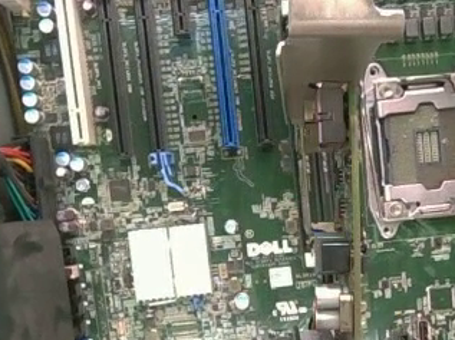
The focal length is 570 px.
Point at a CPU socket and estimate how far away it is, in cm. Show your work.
Position in the image: (425, 126)
Endpoints: (419, 76), (433, 218)
Size in pixels = sqrt((433 - 419)**2 + (218 - 76)**2) = 143 px
True size ~ 8.4 cm
Distance = focal length * true size / size in pixels = 570 * 8.4 / 143 = 33.5 cm
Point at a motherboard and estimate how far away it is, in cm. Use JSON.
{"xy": [205, 218], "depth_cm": 33.3}
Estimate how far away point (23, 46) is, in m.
0.316
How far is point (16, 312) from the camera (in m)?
0.247
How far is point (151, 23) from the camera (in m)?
0.320
